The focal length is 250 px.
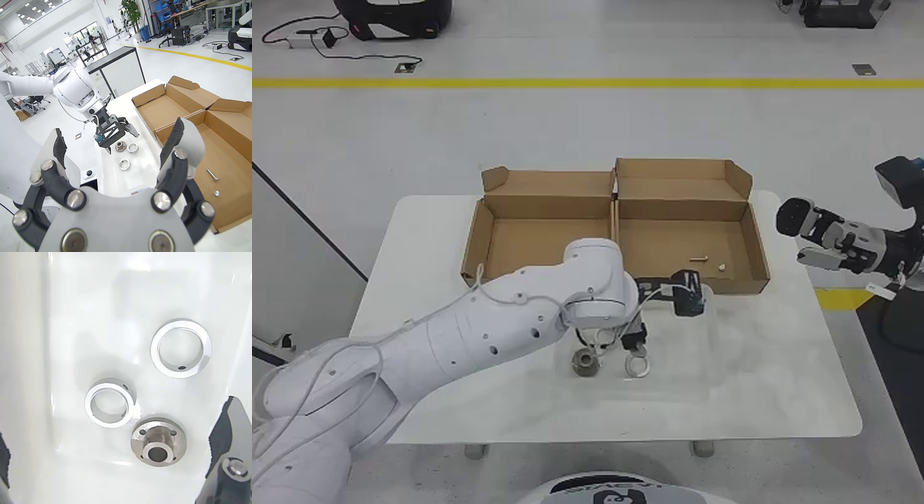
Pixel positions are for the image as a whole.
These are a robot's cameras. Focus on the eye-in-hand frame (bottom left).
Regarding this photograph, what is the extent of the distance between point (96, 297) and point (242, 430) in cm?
16.2

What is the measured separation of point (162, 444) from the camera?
9.21 inches

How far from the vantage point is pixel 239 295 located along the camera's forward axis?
0.671 ft

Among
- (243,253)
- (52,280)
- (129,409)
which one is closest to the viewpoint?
(243,253)

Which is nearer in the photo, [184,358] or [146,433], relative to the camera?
[184,358]

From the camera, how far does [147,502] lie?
0.29 m

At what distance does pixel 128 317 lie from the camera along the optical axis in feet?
0.72

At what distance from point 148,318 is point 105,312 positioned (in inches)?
1.50

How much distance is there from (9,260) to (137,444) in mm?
213

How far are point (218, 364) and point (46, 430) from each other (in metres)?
0.19

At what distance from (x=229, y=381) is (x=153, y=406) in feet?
0.24

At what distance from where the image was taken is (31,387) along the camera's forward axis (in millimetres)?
251

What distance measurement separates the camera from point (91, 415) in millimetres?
245

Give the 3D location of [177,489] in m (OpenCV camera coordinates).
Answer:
(0.059, 0.127, 0.280)

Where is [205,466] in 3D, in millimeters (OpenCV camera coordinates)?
(85, 94, 266)

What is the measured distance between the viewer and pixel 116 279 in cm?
20.9

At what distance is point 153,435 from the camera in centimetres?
24.3

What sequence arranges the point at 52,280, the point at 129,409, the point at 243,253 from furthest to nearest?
the point at 129,409, the point at 52,280, the point at 243,253

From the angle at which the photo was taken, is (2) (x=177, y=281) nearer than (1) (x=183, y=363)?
Yes

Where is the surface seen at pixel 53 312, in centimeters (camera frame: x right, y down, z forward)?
(-6.7, -6.0, 22.4)

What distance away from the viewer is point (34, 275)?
213mm

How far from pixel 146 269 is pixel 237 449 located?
16.1 cm

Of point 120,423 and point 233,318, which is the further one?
point 120,423
